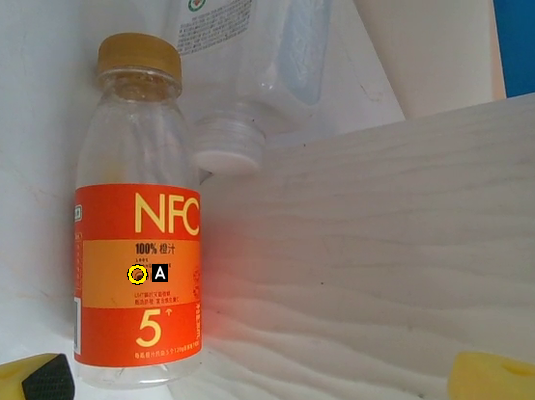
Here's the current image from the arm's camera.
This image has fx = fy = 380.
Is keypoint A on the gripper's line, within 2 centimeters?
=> No.
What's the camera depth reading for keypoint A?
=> 15.3 centimeters.
